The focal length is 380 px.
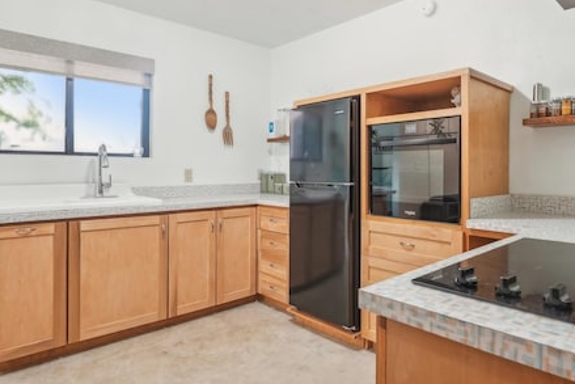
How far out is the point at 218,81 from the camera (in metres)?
3.68

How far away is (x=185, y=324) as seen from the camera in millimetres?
2957

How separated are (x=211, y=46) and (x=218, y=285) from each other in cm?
216

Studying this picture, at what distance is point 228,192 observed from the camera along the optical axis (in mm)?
3794

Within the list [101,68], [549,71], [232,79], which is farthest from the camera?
[232,79]

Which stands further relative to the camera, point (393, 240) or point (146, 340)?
point (146, 340)

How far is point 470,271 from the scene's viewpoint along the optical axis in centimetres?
81

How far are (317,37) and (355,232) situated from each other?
203 cm

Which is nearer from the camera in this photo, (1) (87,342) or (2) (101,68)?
(1) (87,342)

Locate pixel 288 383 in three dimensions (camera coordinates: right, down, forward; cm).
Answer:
(2, 102, 214)

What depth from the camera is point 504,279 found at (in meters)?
0.75

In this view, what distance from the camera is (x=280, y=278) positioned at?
3.09 metres

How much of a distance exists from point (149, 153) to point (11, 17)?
1.30m

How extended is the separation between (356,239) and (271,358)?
88 cm

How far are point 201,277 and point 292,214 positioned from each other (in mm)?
839

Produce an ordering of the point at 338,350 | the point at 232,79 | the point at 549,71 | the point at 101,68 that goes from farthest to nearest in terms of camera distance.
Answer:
the point at 232,79 → the point at 101,68 → the point at 338,350 → the point at 549,71

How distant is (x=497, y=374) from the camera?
0.64 m

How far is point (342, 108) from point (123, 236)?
166 cm

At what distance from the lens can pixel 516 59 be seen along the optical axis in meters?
2.17

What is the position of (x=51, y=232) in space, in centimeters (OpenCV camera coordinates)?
(-135, 22, 238)

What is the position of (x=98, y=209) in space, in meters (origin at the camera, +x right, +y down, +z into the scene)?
(-1.16, 0.09, 2.51)

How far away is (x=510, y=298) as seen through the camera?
713mm
